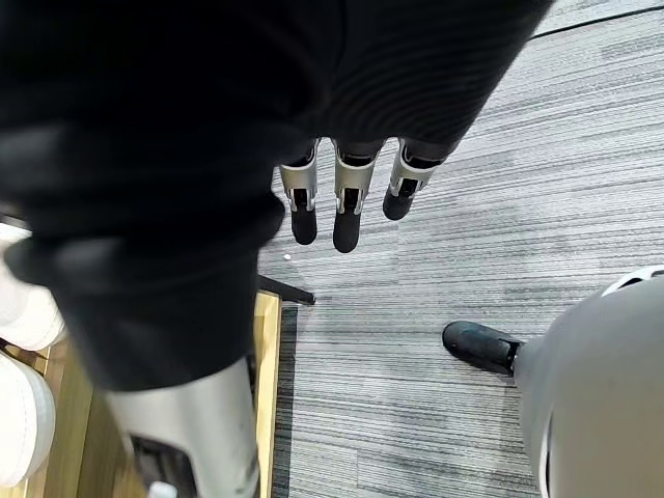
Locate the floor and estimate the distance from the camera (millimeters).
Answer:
(467, 208), 596 millimeters

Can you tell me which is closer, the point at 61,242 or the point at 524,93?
the point at 61,242

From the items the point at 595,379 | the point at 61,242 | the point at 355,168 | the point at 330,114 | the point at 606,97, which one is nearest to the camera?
the point at 61,242

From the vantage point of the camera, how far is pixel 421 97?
6.3 centimetres

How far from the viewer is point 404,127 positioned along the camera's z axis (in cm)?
7.3

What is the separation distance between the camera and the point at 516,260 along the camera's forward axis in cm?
54.5

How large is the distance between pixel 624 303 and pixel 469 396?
1.417ft

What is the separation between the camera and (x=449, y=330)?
0.55 meters

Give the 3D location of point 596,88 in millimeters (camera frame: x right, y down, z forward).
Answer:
(487, -312, 552)

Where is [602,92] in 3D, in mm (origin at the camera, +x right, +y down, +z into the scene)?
(493, -302, 545)

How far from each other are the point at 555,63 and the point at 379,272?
519 mm

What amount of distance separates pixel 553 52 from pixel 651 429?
28.78 inches

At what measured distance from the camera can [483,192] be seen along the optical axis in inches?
23.25

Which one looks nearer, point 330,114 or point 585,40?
point 330,114

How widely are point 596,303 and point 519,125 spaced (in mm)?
535

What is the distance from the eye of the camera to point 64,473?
0.28m

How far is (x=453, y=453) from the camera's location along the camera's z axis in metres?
0.52

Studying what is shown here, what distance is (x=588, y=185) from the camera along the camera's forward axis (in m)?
0.53
